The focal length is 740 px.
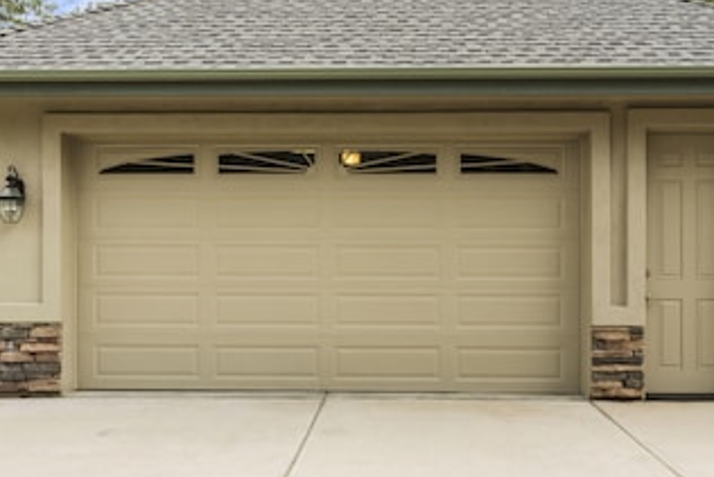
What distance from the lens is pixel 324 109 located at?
692 centimetres

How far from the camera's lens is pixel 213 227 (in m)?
7.16

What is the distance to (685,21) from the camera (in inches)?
285

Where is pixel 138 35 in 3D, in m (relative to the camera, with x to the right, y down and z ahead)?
(-2.08, -1.95, 7.27)

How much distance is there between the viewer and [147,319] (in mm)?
7198

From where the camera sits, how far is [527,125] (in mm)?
6672

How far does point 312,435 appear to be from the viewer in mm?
5453

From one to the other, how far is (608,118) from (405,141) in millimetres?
1866

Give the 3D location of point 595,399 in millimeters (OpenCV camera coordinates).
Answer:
(2164, 1451, 6521)

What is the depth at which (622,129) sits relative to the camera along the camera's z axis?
658cm

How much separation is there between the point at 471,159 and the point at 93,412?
13.3 ft

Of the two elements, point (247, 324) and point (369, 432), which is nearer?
point (369, 432)

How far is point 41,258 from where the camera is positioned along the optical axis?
6.98 metres

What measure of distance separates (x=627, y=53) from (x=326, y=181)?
294cm

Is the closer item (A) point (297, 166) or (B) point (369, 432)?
(B) point (369, 432)

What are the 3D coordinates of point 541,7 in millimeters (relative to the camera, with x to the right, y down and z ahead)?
(1969, -2443, 7792)

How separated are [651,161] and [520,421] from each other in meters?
2.71

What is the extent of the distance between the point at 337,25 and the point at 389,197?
5.88 ft

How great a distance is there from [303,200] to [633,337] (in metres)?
3.30

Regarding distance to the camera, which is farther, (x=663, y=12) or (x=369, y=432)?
(x=663, y=12)

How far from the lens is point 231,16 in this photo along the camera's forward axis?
772 centimetres
